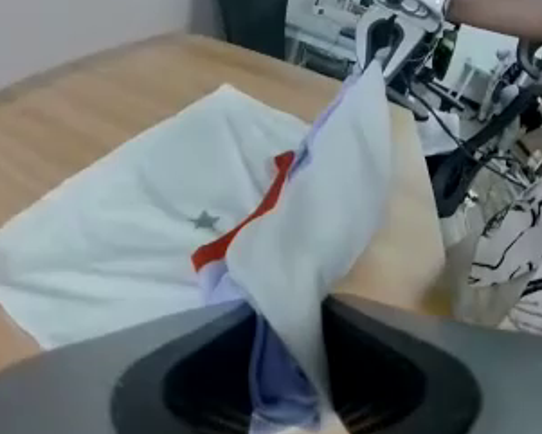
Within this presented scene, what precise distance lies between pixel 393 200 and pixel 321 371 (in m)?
0.356

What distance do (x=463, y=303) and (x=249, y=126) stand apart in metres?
0.406

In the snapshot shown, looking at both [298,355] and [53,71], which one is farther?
[53,71]

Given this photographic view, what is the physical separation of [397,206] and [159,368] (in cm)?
40.8

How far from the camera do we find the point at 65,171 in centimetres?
29.3

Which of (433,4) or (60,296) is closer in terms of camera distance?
(60,296)

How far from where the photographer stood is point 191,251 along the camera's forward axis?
0.870 ft

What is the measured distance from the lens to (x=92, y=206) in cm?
27.0

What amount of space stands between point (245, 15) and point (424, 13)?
80.1cm

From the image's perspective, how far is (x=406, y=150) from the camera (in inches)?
21.04

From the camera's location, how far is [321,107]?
22.83 inches

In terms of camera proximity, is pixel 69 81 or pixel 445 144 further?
pixel 445 144

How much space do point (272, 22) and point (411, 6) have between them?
2.972 ft

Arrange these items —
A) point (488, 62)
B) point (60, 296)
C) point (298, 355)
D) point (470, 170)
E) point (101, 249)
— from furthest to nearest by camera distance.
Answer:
point (488, 62)
point (470, 170)
point (101, 249)
point (60, 296)
point (298, 355)

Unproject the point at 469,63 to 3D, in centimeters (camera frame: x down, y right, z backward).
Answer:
(-236.7, 325.1, -334.5)

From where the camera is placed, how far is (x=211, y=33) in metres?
0.919

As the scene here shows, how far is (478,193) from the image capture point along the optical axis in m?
1.923

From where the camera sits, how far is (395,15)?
0.302 metres

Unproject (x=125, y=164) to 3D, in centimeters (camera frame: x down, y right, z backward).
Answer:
(-6.1, -18.6, -32.0)

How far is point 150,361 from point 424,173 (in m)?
0.551

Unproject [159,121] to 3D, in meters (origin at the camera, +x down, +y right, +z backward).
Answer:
(-0.149, -0.182, -0.402)

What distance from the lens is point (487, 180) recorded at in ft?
6.985

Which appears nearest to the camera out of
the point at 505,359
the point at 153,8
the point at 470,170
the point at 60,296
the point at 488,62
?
the point at 505,359
